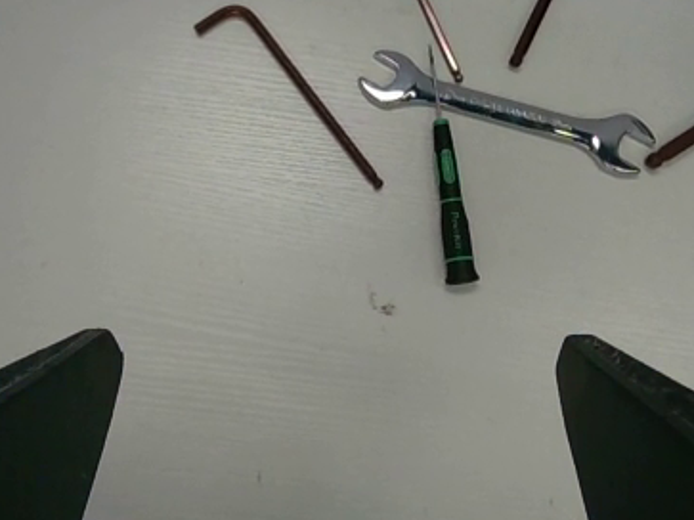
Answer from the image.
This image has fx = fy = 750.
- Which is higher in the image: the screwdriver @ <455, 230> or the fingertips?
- The screwdriver @ <455, 230>
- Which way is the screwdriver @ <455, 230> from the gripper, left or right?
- Right
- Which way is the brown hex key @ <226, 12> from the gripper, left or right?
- Left
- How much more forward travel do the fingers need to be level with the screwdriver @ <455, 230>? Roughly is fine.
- 20 cm
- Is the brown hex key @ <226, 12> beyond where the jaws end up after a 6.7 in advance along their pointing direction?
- Yes
